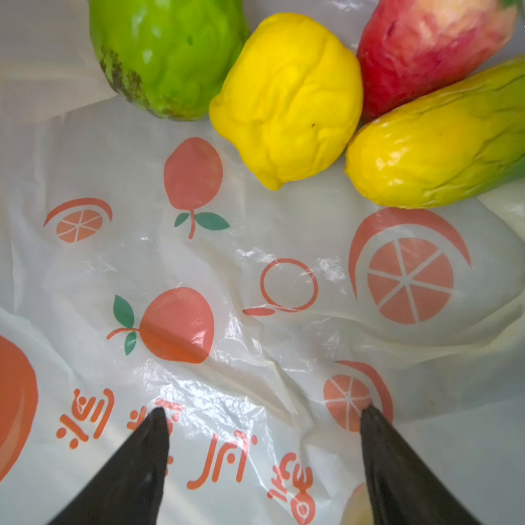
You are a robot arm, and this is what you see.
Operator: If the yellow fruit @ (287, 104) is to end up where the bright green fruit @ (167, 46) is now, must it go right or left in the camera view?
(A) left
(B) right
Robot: A
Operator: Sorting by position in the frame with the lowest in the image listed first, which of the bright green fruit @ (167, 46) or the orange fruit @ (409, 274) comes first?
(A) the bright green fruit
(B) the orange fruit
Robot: B
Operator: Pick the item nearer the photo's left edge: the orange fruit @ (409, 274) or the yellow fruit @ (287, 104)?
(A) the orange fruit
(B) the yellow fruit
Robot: B
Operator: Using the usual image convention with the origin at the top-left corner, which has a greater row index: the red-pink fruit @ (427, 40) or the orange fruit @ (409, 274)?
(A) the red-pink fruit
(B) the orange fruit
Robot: B
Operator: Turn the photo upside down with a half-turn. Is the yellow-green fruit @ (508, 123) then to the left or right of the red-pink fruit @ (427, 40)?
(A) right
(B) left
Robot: B
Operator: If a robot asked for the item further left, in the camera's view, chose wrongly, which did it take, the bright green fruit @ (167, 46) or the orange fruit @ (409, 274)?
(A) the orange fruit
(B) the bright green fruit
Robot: A
